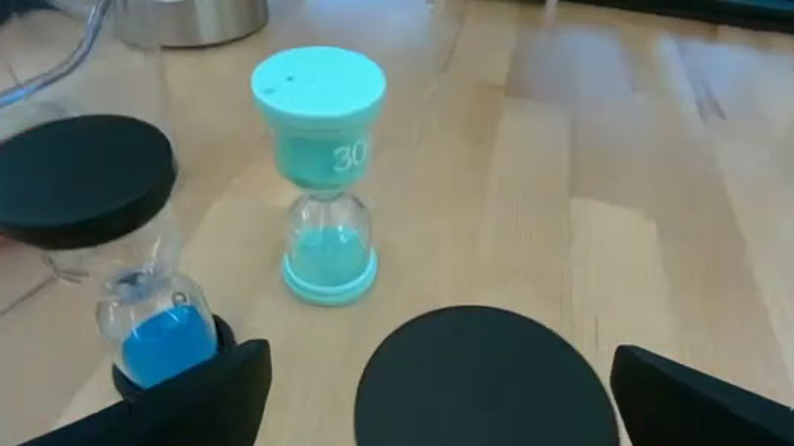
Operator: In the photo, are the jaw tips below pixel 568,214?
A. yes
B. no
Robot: A
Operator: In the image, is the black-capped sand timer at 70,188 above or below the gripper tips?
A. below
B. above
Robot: B
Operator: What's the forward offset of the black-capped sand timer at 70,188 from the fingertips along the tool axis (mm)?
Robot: 20 millimetres
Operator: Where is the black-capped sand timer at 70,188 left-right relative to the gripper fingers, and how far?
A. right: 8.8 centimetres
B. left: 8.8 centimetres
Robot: B
